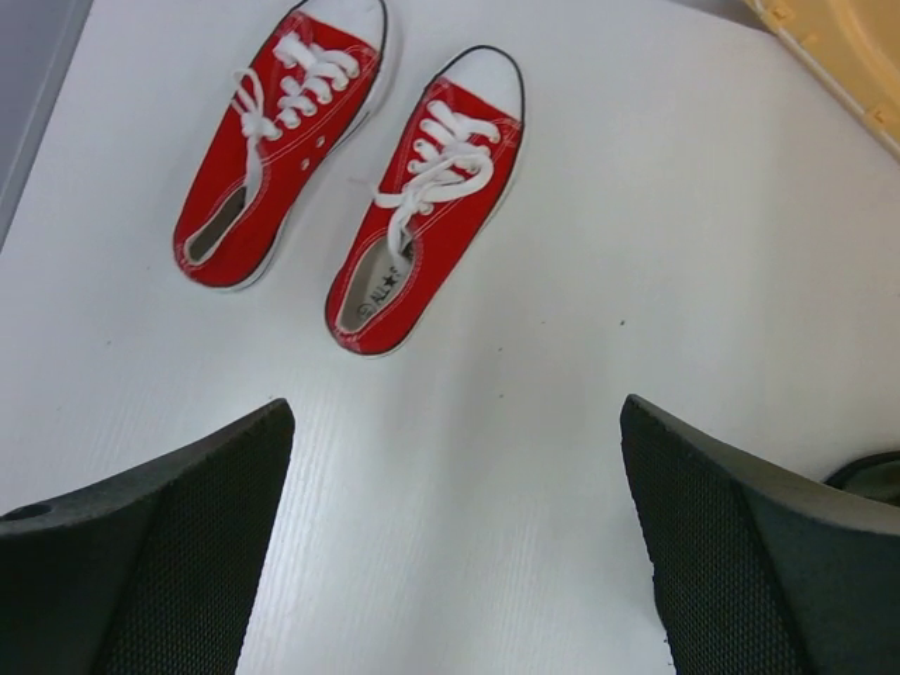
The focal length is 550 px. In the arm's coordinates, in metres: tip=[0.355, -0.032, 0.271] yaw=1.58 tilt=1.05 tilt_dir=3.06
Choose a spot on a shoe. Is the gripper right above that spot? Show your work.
Shoe: at (447, 176)
Where the gripper would land: (405, 422)
Gap right in the picture ≈ 0.024 m
Gap up in the picture ≈ 0.163 m
Picture right, in the arm's axes = (cos(yaw), sin(yaw)) = (cos(1.58), sin(1.58)) = (-0.009, 1.000)
Picture up, in the arm's axes = (-sin(yaw), cos(yaw)) = (-1.000, -0.009)
Move = gap right × picture right + gap up × picture up = 0.024 × (-0.009, 1.000) + 0.163 × (-1.000, -0.009) = (-0.163, 0.023) m
Target = tip + move = (0.355, -0.032) + (-0.163, 0.023) = (0.192, -0.009) m
Distance to move = √((-0.163)² + 0.023²) = 0.165 m
Lined up (within 0.02 m)? 0.165 ≥ 0.02, so no
